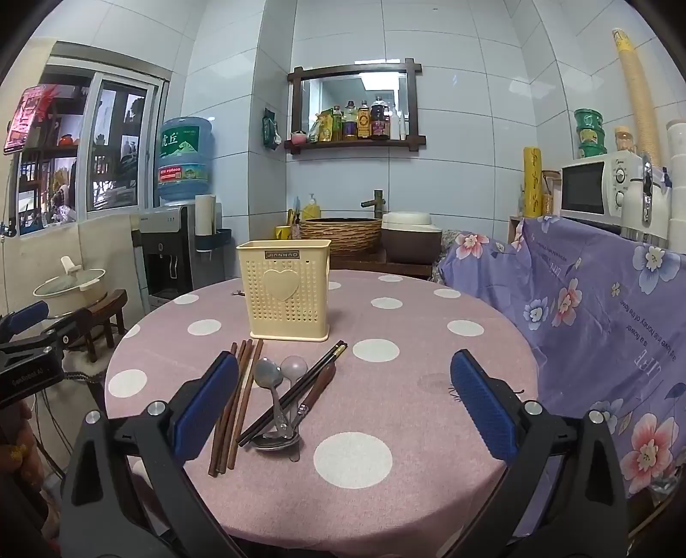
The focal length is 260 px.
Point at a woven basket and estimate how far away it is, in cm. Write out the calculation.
Position in the image: (348, 235)
Edge pixels: (341, 218), (341, 254)
Span in the image = 254 − 218 = 36 px
Actual span ≈ 14.4 cm
Depth = focal length × actual span / span in the image = 260 × 14.4 / 36 = 104.0 cm
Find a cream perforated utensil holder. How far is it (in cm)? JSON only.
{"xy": [284, 276], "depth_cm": 38.7}
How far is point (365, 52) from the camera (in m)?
1.134
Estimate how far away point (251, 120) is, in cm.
101.9
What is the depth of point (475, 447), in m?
0.195
